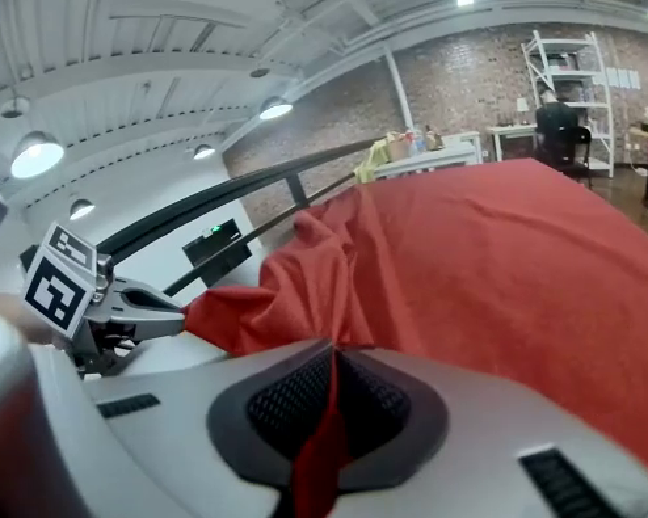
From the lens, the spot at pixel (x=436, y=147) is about 1195 mm away.
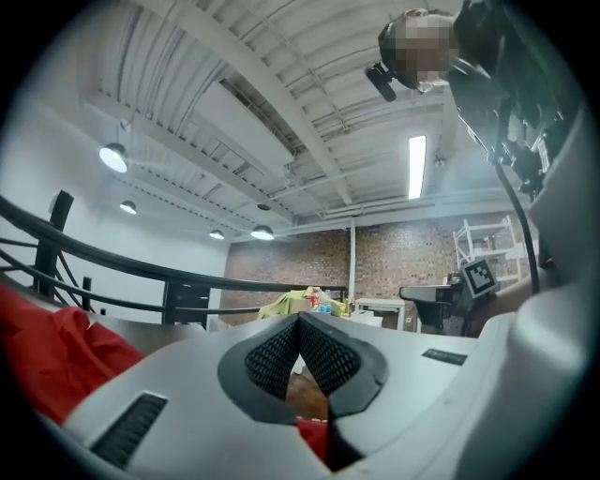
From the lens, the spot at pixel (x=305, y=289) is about 1659 mm away.
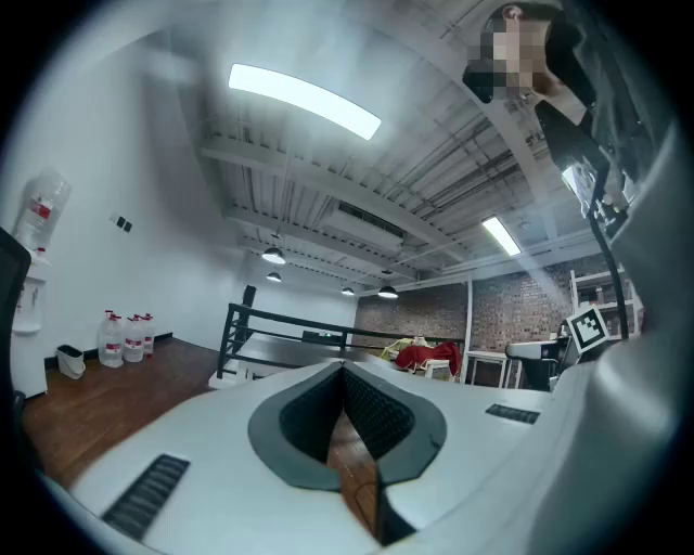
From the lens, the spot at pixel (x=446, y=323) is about 3775 mm away.
